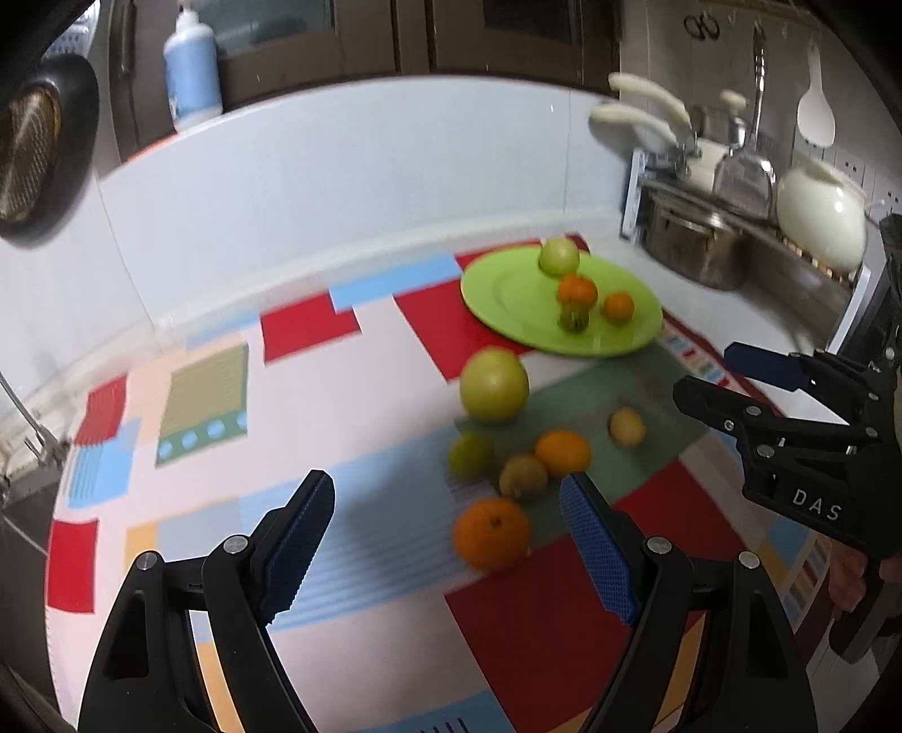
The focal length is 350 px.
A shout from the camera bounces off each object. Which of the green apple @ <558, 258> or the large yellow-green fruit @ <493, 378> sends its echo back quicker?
the large yellow-green fruit

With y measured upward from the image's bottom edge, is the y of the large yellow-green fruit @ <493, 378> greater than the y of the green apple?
no

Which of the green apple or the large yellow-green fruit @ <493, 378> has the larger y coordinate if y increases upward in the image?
the green apple

